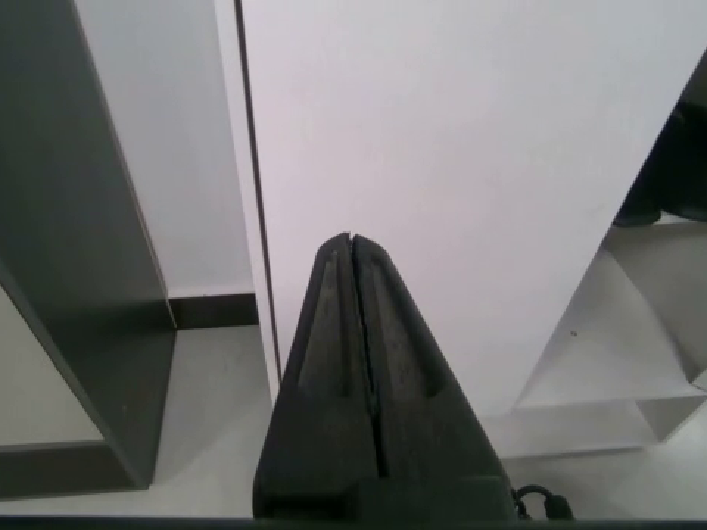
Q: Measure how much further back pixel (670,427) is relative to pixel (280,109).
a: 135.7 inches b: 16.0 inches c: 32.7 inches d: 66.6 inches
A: b
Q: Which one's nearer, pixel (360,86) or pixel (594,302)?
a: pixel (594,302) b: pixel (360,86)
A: b
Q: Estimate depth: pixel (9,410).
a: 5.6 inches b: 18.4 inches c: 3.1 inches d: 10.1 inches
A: b
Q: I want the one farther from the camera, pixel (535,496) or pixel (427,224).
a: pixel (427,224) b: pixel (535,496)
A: b
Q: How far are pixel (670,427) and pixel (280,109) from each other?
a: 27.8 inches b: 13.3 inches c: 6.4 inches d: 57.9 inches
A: a
